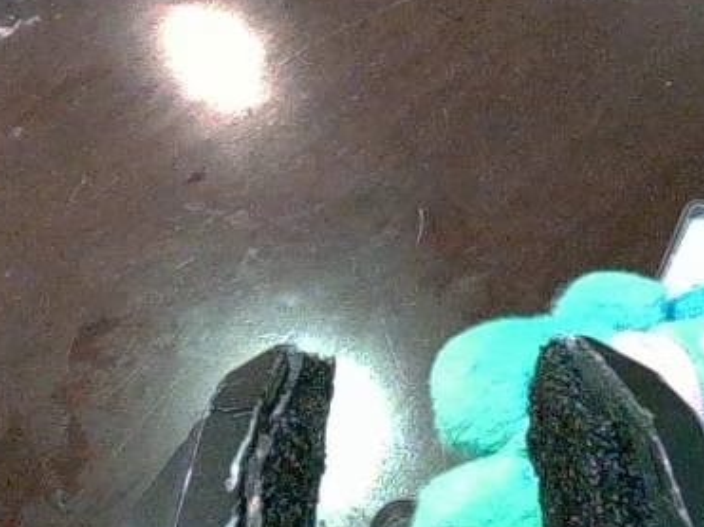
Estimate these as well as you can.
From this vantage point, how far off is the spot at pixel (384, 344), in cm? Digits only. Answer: 20.3
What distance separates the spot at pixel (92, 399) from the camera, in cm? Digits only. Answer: 22.3
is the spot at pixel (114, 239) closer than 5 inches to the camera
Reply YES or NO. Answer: NO
